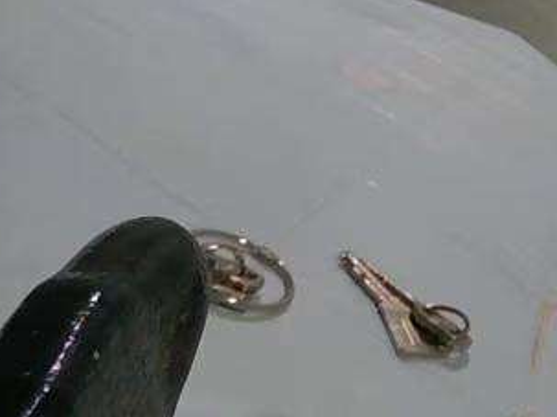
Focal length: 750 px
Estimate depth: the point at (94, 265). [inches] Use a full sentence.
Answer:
In camera coordinates, the point at (94, 265) has a depth of 3.4 in.
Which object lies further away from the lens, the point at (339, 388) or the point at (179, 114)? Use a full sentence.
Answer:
Comparing the point at (179, 114) and the point at (339, 388), the more distant object is the point at (179, 114).
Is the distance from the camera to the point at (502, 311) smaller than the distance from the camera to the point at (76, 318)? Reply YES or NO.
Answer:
NO
